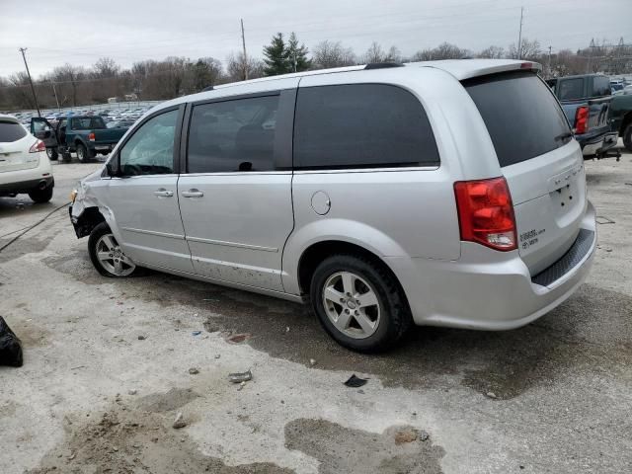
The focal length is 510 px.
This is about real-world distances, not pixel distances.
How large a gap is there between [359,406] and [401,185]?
4.26ft

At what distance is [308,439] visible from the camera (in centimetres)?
273

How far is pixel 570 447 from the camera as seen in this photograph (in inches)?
98.7

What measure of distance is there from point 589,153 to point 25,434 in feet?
30.0

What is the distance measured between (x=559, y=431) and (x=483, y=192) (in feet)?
4.23

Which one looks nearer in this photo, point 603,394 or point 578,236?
point 603,394

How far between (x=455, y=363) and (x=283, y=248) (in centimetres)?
139

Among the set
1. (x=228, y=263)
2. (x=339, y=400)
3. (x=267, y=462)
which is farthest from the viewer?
(x=228, y=263)

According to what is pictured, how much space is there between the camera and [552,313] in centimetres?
391

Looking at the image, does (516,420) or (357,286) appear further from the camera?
(357,286)

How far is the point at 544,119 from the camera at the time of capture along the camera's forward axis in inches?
133

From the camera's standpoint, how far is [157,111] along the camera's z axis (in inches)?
180

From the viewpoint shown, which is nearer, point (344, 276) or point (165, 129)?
point (344, 276)

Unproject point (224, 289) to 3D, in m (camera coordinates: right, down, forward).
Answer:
(-0.89, 0.51, 4.99)

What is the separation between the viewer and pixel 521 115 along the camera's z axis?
3174mm

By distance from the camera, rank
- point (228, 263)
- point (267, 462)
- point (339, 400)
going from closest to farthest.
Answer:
point (267, 462), point (339, 400), point (228, 263)

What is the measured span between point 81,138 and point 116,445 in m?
19.4

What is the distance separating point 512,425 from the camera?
270cm

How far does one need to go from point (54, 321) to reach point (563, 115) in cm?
446

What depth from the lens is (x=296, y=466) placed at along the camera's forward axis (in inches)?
99.8

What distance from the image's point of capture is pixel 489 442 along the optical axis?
259cm

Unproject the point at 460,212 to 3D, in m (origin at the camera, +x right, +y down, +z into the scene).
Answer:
(0.77, -0.13, 2.75)

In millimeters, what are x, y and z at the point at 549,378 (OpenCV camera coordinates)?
(1405, 852, 3088)
